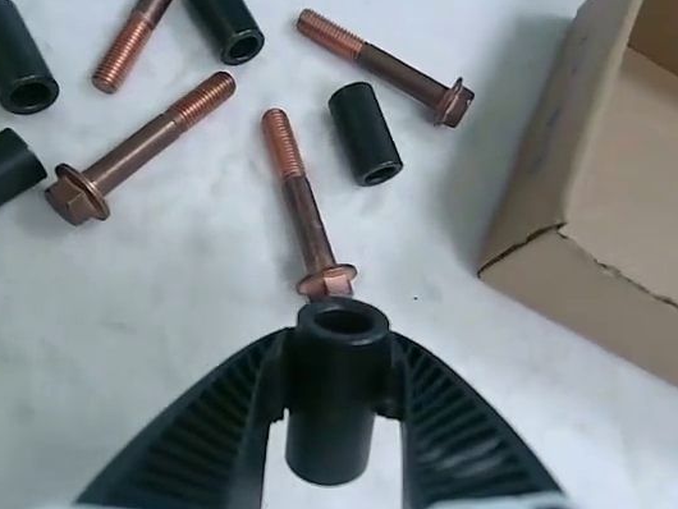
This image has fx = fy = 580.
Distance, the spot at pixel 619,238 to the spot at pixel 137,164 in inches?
about 7.4 inches
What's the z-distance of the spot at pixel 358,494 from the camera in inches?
about 7.0 inches
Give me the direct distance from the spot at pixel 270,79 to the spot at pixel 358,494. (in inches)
about 6.0 inches
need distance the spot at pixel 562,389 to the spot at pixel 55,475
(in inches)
about 6.5 inches
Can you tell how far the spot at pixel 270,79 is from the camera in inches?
about 8.8 inches
